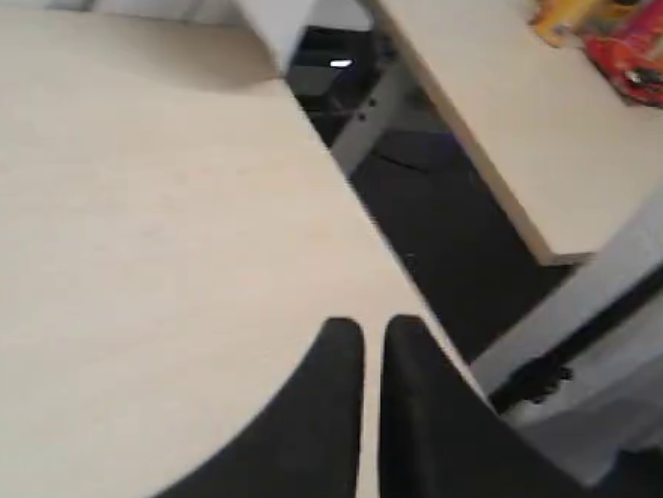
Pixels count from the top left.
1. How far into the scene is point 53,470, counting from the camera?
39.6cm
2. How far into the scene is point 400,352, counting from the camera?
10.3cm
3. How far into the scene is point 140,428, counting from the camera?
43.4cm
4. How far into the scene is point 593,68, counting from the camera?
127.3cm
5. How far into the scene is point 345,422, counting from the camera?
8.4cm
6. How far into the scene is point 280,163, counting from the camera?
64.7cm
